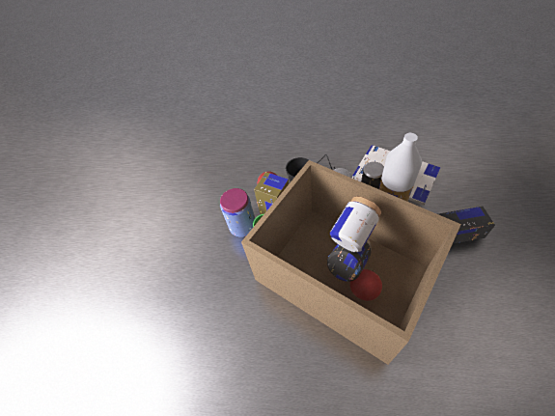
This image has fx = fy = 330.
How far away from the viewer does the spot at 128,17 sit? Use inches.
80.5 inches.
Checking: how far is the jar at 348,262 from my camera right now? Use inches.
31.6 inches.
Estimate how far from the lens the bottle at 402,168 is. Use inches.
32.4 inches.
